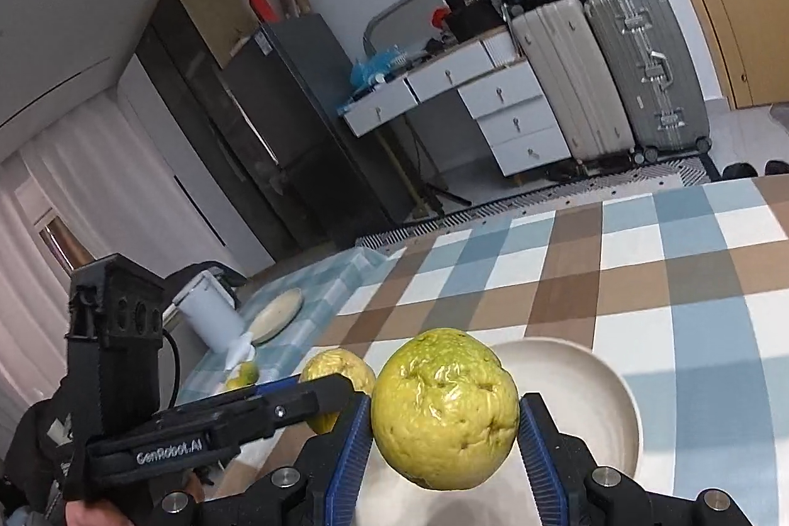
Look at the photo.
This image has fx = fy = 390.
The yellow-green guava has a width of 4.7 cm.
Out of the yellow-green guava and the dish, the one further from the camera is the dish.
